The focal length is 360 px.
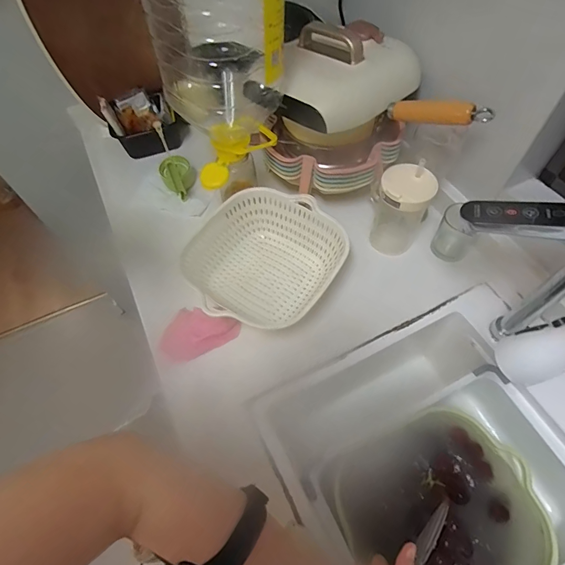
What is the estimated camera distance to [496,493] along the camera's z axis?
0.505 m

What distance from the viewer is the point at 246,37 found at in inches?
20.92

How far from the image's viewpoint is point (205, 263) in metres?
0.612

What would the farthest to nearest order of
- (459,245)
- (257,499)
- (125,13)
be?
1. (125,13)
2. (459,245)
3. (257,499)

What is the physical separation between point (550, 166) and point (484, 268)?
20.7 cm

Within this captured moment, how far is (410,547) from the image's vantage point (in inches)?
14.81

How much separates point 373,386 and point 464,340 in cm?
19.1

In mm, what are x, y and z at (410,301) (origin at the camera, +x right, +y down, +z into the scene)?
(273, 41, 777)

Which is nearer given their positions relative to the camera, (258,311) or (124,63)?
(258,311)

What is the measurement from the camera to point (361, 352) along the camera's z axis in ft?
1.884

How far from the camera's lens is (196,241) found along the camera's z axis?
59.1 centimetres

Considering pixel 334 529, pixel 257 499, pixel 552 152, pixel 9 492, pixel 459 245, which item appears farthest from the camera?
pixel 459 245

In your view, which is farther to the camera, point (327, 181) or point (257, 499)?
point (327, 181)

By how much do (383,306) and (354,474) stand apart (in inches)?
14.70

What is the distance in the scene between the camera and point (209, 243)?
2.001 ft

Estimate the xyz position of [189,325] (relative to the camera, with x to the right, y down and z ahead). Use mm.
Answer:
(-150, 70, 585)

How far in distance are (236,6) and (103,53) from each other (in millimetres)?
453

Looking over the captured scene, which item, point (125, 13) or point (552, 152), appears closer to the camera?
point (552, 152)

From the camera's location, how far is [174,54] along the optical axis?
0.482 metres

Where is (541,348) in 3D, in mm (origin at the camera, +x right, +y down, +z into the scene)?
(243, 62, 342)

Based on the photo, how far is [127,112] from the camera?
2.517 feet

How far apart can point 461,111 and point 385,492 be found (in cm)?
53.2

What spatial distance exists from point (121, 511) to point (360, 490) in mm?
362
